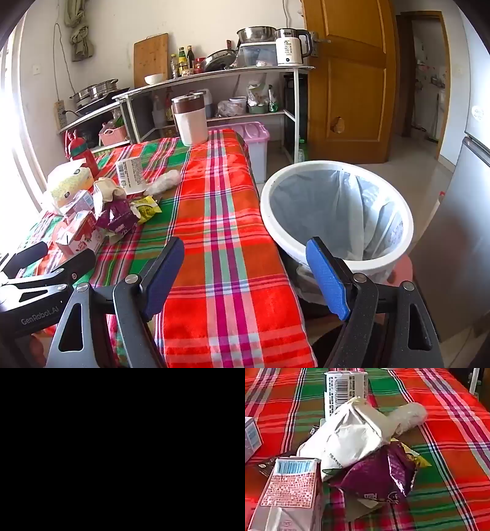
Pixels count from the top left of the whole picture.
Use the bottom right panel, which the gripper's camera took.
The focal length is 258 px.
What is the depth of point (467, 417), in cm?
32.3
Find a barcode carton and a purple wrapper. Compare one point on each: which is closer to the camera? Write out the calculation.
Barcode carton: pixel (345, 390), depth ≈ 24.9 cm
Purple wrapper: pixel (383, 473), depth ≈ 18.0 cm
Depths: 18.0 < 24.9
Closer to the camera: purple wrapper
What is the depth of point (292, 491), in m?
0.160
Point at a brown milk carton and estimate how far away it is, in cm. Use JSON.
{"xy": [289, 515], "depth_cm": 14.3}
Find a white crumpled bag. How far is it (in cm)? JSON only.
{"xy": [350, 434], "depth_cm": 17.8}
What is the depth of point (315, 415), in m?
0.322
